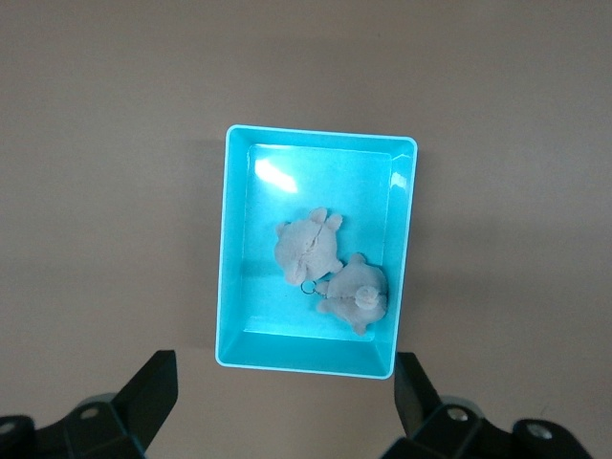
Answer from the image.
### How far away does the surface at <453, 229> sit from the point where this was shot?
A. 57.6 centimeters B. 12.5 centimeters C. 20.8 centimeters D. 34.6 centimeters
A.

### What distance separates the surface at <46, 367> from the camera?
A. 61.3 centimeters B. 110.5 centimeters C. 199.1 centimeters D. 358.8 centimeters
A.

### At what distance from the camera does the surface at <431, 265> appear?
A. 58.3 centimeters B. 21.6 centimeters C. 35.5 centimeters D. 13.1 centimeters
A.

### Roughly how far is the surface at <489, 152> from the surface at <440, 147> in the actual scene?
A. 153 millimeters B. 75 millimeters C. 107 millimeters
B.

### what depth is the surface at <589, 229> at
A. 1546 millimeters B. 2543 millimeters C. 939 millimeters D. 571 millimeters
D.

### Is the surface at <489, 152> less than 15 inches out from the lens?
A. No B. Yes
A.

